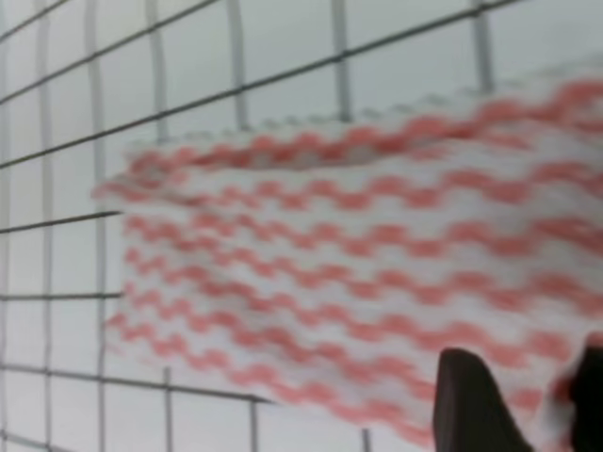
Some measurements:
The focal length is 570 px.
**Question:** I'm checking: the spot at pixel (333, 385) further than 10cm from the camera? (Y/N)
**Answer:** Y.

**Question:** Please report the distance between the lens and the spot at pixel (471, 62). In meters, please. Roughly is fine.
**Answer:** 0.17

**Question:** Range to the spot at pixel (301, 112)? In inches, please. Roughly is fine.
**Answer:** 8

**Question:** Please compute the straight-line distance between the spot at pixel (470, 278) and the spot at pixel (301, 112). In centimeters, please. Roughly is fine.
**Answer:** 9

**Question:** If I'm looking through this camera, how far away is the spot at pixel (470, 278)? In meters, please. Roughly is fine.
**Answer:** 0.17

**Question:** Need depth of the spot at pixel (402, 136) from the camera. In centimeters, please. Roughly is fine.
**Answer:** 19

